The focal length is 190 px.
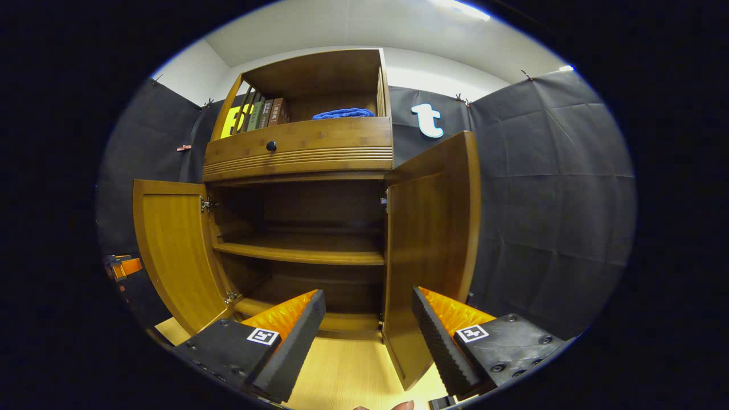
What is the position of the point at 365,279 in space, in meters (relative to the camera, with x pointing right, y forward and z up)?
(-0.002, 0.748, -0.352)

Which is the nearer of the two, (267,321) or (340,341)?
(267,321)

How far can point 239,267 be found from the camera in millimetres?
494

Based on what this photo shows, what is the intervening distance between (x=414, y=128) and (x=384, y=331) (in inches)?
43.06

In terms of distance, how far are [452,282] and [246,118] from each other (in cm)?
82.7

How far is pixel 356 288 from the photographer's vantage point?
2.290 feet

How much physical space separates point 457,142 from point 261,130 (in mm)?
432

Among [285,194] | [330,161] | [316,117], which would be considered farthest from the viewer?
[285,194]

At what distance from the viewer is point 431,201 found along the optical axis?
172 millimetres

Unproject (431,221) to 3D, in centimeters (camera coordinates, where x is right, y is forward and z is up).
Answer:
(6.6, 17.5, -1.4)

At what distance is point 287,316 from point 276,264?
0.760 metres

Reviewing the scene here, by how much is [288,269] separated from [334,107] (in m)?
0.877

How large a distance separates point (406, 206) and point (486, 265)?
95.6 cm

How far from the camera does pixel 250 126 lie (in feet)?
1.760

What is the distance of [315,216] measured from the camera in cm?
72.3

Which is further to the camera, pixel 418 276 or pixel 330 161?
pixel 330 161

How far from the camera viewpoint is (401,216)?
280 mm

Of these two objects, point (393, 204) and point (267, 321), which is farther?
point (393, 204)

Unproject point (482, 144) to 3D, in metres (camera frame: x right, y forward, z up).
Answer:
(0.727, 0.896, 0.457)

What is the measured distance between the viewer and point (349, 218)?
0.733 metres

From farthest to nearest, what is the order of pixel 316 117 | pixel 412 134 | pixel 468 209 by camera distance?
1. pixel 412 134
2. pixel 316 117
3. pixel 468 209

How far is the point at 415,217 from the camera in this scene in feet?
0.722

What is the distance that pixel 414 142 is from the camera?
3.091ft
